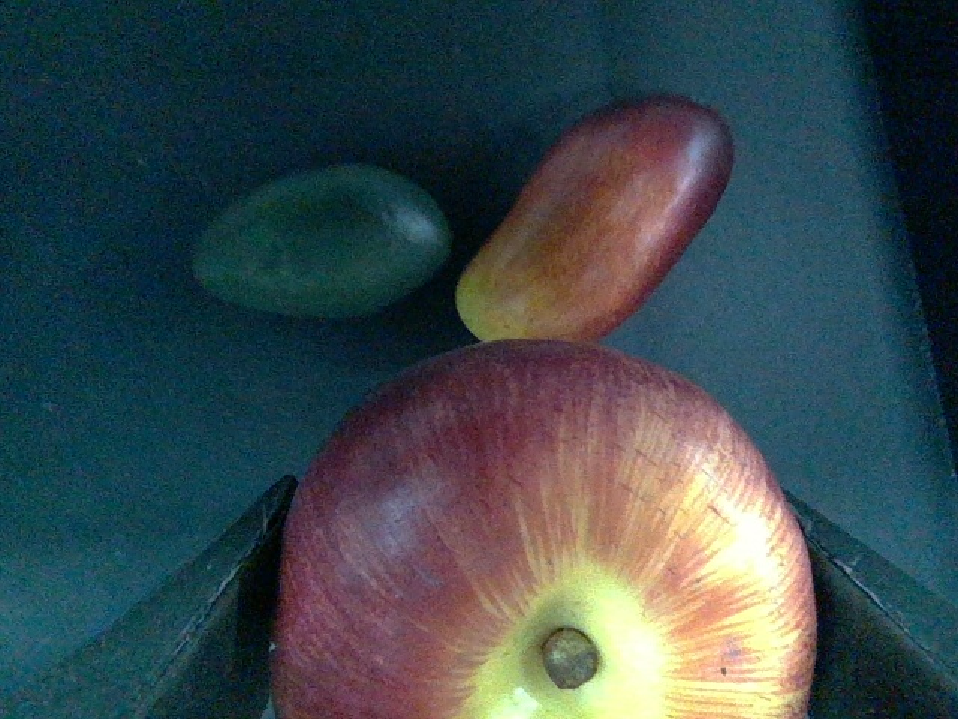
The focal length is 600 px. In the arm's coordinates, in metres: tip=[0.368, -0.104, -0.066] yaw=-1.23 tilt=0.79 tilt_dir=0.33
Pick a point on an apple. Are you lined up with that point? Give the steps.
Apple: pixel (524, 435)
Going straight down, the gripper lands at: (526, 500)
Error right in the image ≈ -0.003 m
Error up in the image ≈ 0.005 m
Image right, in the arm's axes = (cos(yaw), sin(yaw)) = (cos(-1.23), sin(-1.23)) = (0.334, -0.942)
Image up, in the arm's axes = (-sin(yaw), cos(yaw)) = (0.942, 0.334)
Move = error right · image right + error up · image up = -0.003 · (0.334, -0.942) + 0.005 · (0.942, 0.334) = (0.004, 0.004) m
Target = tip + move = (0.368, -0.104) + (0.004, 0.004) = (0.372, -0.100) m
Distance to move = √(0.004² + 0.004²) = 0.006 m
Lined up (within 0.02 m)? 0.006 < 0.02, so yes
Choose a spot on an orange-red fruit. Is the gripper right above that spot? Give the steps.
Orange-red fruit: pixel (599, 225)
Going straight down, the gripper lands at: (526, 500)
Error right in the image ≈ 0.034 m
Error up in the image ≈ 0.097 m
Image right, in the arm's axes = (cos(yaw), sin(yaw)) = (cos(-1.23), sin(-1.23)) = (0.334, -0.942)
Image up, in the arm's axes = (-sin(yaw), cos(yaw)) = (0.942, 0.334)
Move = error right · image right + error up · image up = 0.034 · (0.334, -0.942) + 0.097 · (0.942, 0.334) = (0.103, 0.000) m
Target = tip + move = (0.368, -0.104) + (0.103, 0.000) = (0.471, -0.104) m
Distance to move = √(0.103² + 0.000²) = 0.103 m
Lined up (within 0.02 m)? 0.103 ≥ 0.02, so no
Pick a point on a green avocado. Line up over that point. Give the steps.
Green avocado: pixel (322, 241)
Going straight down, the gripper lands at: (526, 500)
Error right in the image ≈ -0.063 m
Error up in the image ≈ 0.094 m
Image right, in the arm's axes = (cos(yaw), sin(yaw)) = (cos(-1.23), sin(-1.23)) = (0.334, -0.942)
Image up, in the arm's axes = (-sin(yaw), cos(yaw)) = (0.942, 0.334)
Move = error right · image right + error up · image up = -0.063 · (0.334, -0.942) + 0.094 · (0.942, 0.334) = (0.068, 0.091) m
Target = tip + move = (0.368, -0.104) + (0.068, 0.091) = (0.436, -0.013) m
Distance to move = √(0.068² + 0.091²) = 0.114 m
Already lined up (within 0.02 m)? 0.114 ≥ 0.02, so no
